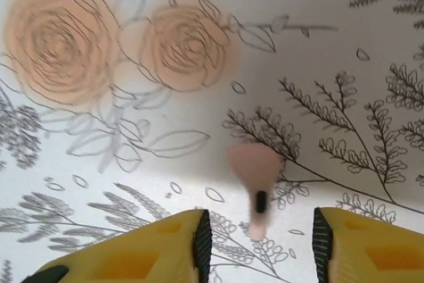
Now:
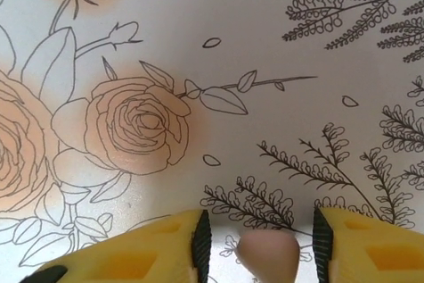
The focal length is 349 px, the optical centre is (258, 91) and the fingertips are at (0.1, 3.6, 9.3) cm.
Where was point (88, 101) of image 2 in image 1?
[150, 22]
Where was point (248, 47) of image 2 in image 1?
out of view
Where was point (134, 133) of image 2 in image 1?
[181, 54]
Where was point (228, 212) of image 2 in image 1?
[245, 137]
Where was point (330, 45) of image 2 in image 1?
[352, 3]
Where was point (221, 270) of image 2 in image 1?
[230, 191]
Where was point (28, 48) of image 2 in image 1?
out of view
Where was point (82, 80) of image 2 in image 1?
[149, 4]
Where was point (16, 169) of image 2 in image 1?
[83, 70]
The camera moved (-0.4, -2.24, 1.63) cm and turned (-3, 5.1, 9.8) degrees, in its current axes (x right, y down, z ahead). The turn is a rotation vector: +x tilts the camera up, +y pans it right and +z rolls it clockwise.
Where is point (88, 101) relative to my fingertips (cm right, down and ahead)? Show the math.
In image 1: (150, 22)
Lens distortion: small
Corrected for the turn = (150, 22) rotated by (3, -5.1, -9.8) degrees = (101, 23)
Disparity in y = 23 - 101 = -78 px
Pixels from centre = 23 - 91 = -68 px
Depth = (focal length × move down - pixels from centre × move ahead) / disparity = (349 × (-2.24) - (-68) × 1.63) / (-78) = (-781.76 - (-110.84)) / (-78) = -670.92 / (-78) = 8.6 cm
Right of the camera = (x - centre x) × depth / focal length = (88 - 258) × 8.6 / 349 = -4.2 cm
Down from the camera = (y - centre y) × depth / focal length = (101 - 91) × 8.6 / 349 = 0.2 cm
Offset = (right, down, depth) - fingertips = (-4.2, 0.2, 8.6) - (0.1, 3.6, 9.3) = (-4.3, -3.4, -0.7) cm
Between the fingers? no
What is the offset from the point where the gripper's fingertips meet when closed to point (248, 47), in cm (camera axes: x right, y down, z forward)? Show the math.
In image 1: out of view, so can't triangulate
Estimated depth ≈ 8.2 cm
Right of the camera = (x - centre x) × depth / focal length = (248 - 258) × 8.2 / 349 = -0.2 cm
Down from the camera = (y - centre y) × depth / focal length = (47 - 91) × 8.2 / 349 = -1.0 cm
Offset = (right, down, depth) - fingertips = (-0.2, -1.0, 8.2) - (0.1, 3.6, 9.3) = (-0.3, -4.6, -1.1) cm
Between the fingers? no
